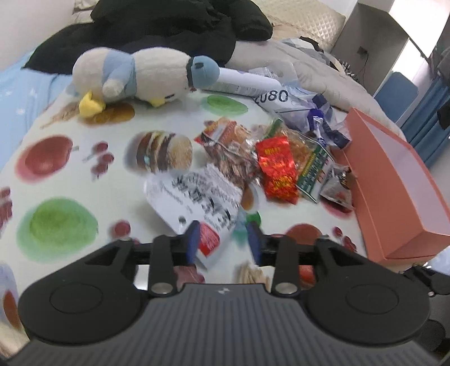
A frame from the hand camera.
Q: If the wrist turned the camera away from the plush bird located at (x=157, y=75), would it be turning right or left?
A: right
Q: After a vertical flip of this frame, where would the plush bird appear: left or right?
A: left
Q: If the picture were flipped upside down, would the plush bird be above the red foil tea packet located at (x=275, y=159)?
A: no
